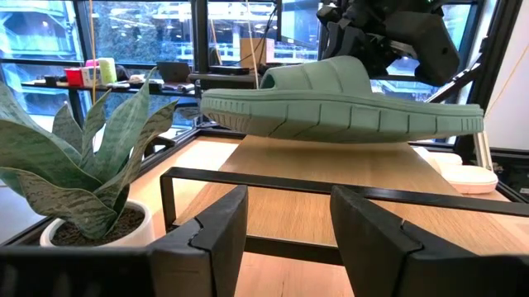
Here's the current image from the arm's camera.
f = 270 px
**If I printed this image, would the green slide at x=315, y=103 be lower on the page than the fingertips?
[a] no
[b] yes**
[a]

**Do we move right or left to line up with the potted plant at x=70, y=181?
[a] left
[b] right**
[a]

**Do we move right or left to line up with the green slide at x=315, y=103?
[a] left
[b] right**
[b]

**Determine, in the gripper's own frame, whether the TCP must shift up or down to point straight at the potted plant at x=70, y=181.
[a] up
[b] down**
[b]

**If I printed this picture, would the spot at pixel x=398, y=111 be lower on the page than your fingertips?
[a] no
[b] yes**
[a]

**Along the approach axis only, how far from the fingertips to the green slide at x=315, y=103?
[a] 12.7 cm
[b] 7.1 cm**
[a]

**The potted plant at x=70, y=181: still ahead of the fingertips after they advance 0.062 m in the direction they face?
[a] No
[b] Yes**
[b]

